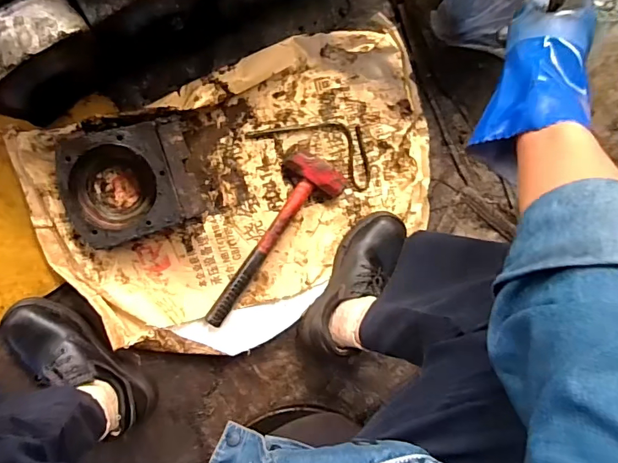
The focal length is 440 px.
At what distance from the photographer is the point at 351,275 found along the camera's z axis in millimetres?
724

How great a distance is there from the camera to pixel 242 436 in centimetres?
46.8

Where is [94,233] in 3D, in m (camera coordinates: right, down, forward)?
(-0.311, 0.004, 0.613)

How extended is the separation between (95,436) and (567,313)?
0.57 m

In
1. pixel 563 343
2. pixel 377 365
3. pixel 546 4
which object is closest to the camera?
pixel 563 343

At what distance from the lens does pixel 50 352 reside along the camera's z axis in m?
0.66

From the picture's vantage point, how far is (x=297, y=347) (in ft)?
2.58

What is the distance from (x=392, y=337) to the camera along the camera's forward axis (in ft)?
1.90

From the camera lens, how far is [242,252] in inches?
29.23

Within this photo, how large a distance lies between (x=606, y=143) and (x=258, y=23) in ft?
2.26

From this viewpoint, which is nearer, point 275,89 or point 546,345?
point 546,345

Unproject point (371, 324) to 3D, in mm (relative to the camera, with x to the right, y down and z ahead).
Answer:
(84, 129, 618)

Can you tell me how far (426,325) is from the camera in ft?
1.70

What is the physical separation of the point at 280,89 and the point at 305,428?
1.697ft

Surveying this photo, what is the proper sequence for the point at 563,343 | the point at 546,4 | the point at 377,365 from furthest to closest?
the point at 377,365, the point at 546,4, the point at 563,343

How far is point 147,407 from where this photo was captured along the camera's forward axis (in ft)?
2.29

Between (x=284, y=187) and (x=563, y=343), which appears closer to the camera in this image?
(x=563, y=343)

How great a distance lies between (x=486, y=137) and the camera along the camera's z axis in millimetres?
449

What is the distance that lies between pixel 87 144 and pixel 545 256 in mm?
564

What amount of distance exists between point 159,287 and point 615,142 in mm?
878

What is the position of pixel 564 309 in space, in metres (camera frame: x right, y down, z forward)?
(0.157, 0.049, 0.284)

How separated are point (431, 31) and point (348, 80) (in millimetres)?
173

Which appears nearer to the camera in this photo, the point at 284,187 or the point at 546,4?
the point at 546,4
